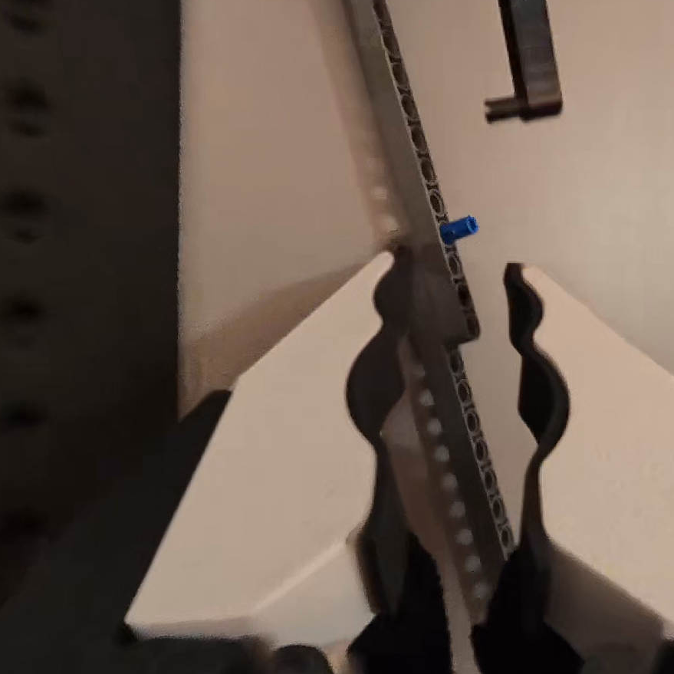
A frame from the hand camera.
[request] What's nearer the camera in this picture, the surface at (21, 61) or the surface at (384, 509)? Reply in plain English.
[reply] the surface at (384, 509)
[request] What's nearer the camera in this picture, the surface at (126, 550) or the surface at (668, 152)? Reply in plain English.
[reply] the surface at (126, 550)
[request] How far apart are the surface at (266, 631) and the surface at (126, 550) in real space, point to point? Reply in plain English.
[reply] Roughly 2.1 cm in a straight line.
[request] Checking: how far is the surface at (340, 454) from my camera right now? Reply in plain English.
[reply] That's 8.5 cm.
